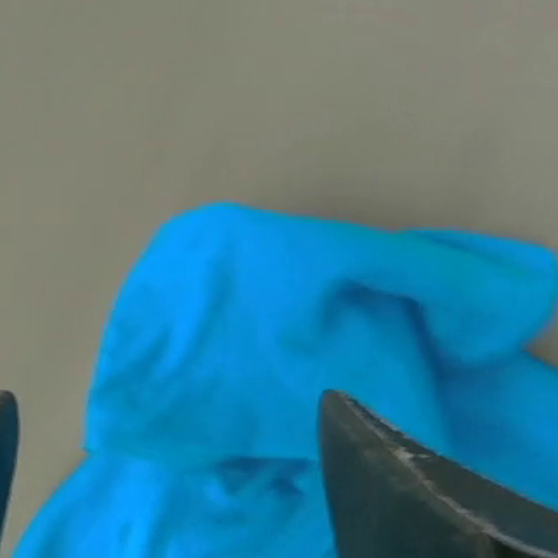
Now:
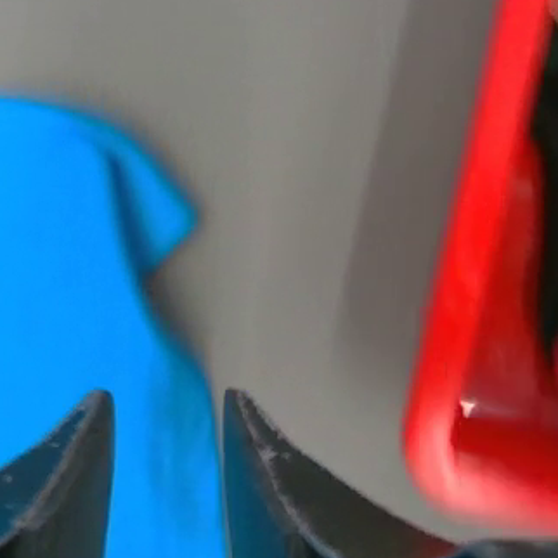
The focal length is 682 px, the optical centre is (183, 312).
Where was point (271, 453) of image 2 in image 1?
on the gripper
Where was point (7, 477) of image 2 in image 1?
on the gripper
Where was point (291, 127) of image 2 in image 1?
out of view
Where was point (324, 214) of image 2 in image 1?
out of view
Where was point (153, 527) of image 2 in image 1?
out of view
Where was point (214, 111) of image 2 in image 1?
out of view
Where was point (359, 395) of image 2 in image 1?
out of view
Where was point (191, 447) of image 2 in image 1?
out of view
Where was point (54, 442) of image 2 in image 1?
on the gripper
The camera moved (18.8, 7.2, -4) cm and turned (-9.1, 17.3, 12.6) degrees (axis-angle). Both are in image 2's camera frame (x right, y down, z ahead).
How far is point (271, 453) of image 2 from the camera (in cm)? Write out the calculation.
Same point in image 1: it moves with the camera, so can't triangulate
Depth by eye ≈ 10.6 cm
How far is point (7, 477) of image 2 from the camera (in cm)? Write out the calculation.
Same point in image 1: it moves with the camera, so can't triangulate
Depth by eye ≈ 9.5 cm
